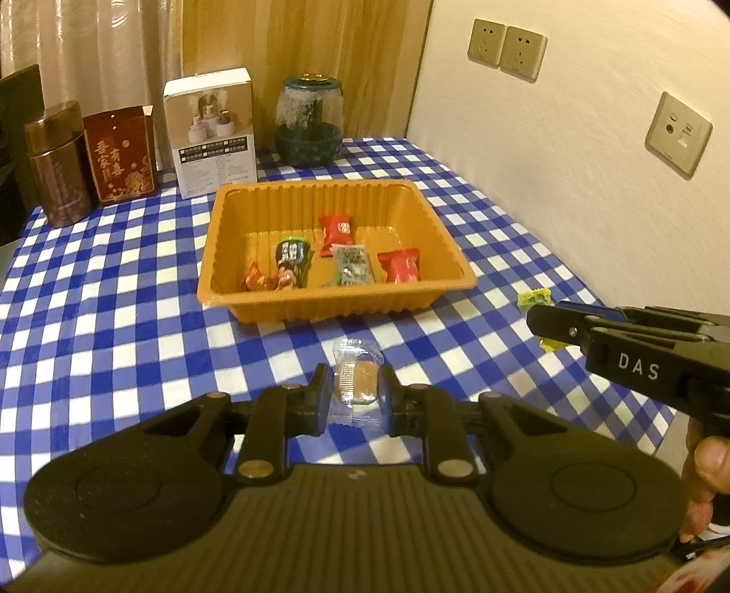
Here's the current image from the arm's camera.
* **the grey packet at pixel (x=350, y=265) z distance from camera:** 38.9 cm
* **the white box at pixel (x=212, y=132) range from camera:** 44.3 cm
* **depth at the orange tray at pixel (x=219, y=247):** 33.8 cm
* **real distance the white box at pixel (x=212, y=132) to the orange tray at pixel (x=219, y=247):** 22.9 cm
* **the red tin at pixel (x=121, y=153) distance from point (x=203, y=339):** 35.3 cm
* **farther of the bench at pixel (x=114, y=297) and point (x=159, y=398):** The bench at pixel (x=114, y=297)
* **nearer the camera, point (x=569, y=415) or the red tin at pixel (x=121, y=153):** Point (x=569, y=415)
